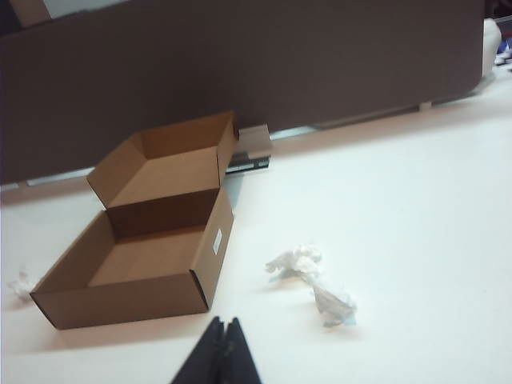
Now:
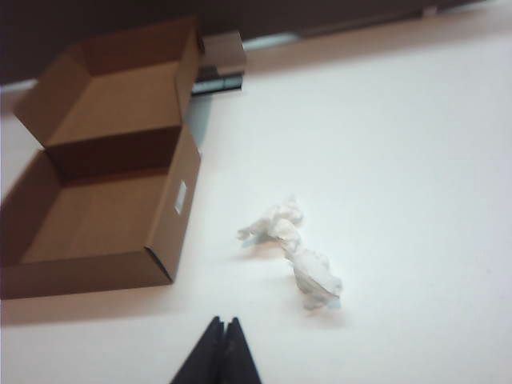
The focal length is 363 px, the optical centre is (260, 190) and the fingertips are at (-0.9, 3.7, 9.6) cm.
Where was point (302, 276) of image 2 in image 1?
[320, 292]
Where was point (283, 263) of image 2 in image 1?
[305, 293]
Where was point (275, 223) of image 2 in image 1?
[297, 259]
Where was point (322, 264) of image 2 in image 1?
[338, 285]
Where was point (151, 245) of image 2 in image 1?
[194, 269]
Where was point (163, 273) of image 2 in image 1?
[202, 298]
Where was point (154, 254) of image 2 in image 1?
[197, 277]
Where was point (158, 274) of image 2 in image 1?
[197, 299]
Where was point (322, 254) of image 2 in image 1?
[338, 281]
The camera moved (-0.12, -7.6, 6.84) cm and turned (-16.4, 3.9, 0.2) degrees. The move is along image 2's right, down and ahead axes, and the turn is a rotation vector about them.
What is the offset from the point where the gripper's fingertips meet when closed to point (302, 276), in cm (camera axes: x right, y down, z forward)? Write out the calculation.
Match in image 1: (320, 292)
Lens distortion: small
Corrected for the turn = (320, 292) rotated by (16.4, -3.9, -0.2) degrees = (293, 185)
Shift in y = 185 - 276 = -91 px
Pixels from centre = 185 - 190 = -5 px
Depth = (focal length × move down - pixels from centre × move ahead) / shift = (363 × (-7.6) - (-5) × 6.84) / (-91) = (-2758.8 - (-34.2)) / (-91) = -2724.6 / (-91) = 29.9 cm
Right of the camera = (x - centre x) × depth / focal length = (302 - 260) × 29.9 / 363 = 3.5 cm
Down from the camera = (y - centre y) × depth / focal length = (276 - 190) × 29.9 / 363 = 7.1 cm
Offset = (right, down, depth) - fingertips = (3.5, 7.1, 29.9) - (-0.9, 3.7, 9.6) = (4.4, 3.4, 20.3) cm
Is that point where the fingertips would close? no
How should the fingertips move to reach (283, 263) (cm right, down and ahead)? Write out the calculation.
Match in image 1: (305, 293)
Lens distortion: small
Corrected for the turn = (305, 293) rotated by (16.4, -3.9, -0.2) degrees = (279, 186)
Shift in y = 186 - 263 = -77 px
Pixels from centre = 186 - 190 = -4 px
Depth = (focal length × move down - pixels from centre × move ahead) / shift = (363 × (-7.6) - (-4) × 6.84) / (-77) = (-2758.8 - (-27.36)) / (-77) = -2731.44 / (-77) = 35.5 cm
Right of the camera = (x - centre x) × depth / focal length = (283 - 260) × 35.5 / 363 = 2.2 cm
Down from the camera = (y - centre y) × depth / focal length = (263 - 190) × 35.5 / 363 = 7.1 cm
Offset = (right, down, depth) - fingertips = (2.2, 7.1, 35.5) - (-0.9, 3.7, 9.6) = (3.1, 3.4, 25.9) cm
Is that point where the fingertips would close? no
